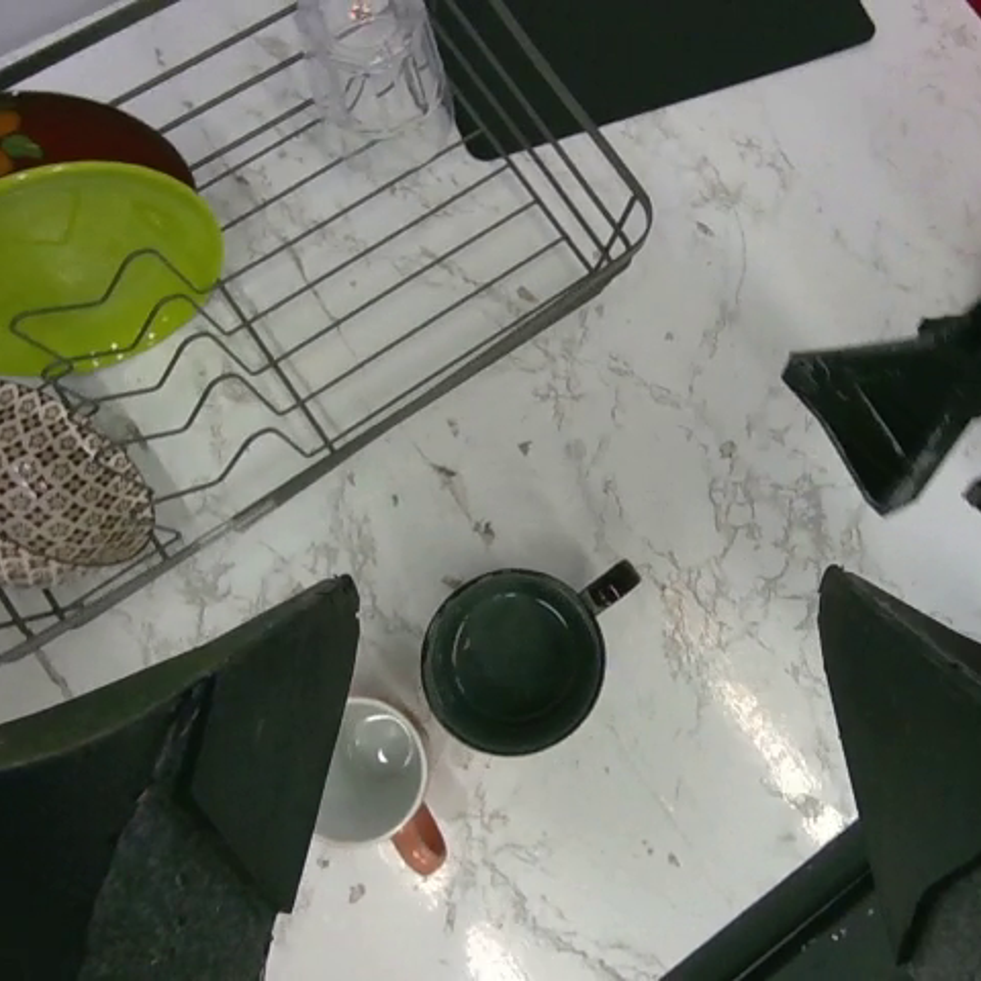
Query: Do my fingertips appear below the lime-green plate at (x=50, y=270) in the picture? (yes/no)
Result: Yes
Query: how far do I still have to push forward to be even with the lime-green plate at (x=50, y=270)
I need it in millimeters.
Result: 255 millimeters
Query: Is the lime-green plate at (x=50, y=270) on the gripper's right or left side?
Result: Left
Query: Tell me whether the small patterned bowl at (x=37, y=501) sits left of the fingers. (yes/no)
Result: Yes
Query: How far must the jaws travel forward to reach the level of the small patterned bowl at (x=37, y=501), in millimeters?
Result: 191 millimeters
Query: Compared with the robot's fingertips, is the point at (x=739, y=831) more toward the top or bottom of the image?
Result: Bottom
